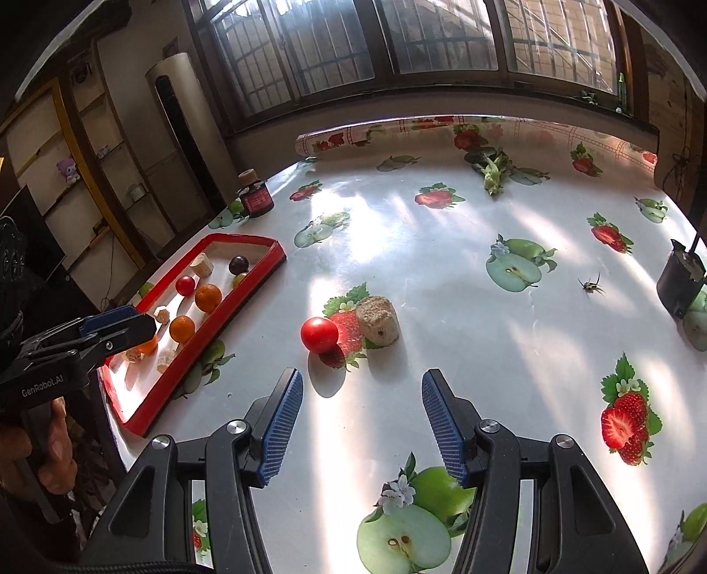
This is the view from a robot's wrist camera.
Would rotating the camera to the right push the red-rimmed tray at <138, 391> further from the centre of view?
Yes
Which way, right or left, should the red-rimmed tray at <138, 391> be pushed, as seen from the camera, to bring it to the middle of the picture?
Right
